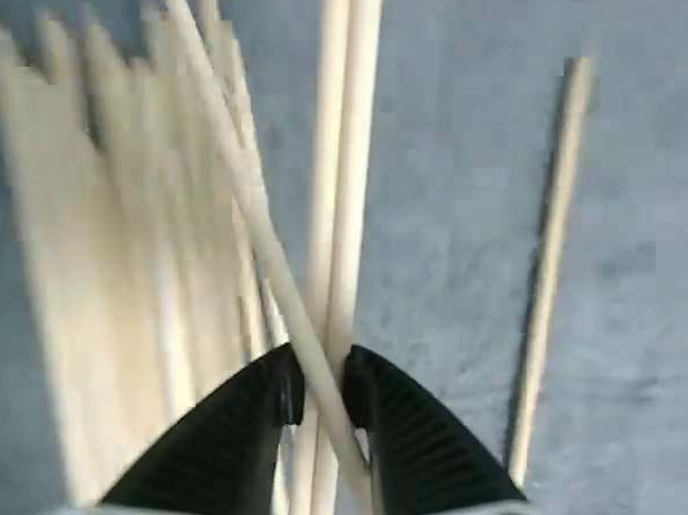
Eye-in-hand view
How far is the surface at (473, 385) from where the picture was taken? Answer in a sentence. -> It's roughly 0.197 metres from the lens.
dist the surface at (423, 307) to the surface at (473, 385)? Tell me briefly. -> About 0.037 metres apart.
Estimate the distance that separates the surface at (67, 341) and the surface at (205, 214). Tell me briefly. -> ~0.069 metres
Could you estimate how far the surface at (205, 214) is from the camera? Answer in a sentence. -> It's roughly 0.182 metres from the lens.
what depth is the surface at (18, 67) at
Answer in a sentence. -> I'd say 0.173 metres.
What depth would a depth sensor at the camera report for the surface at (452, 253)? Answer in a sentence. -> Its depth is about 0.189 metres.
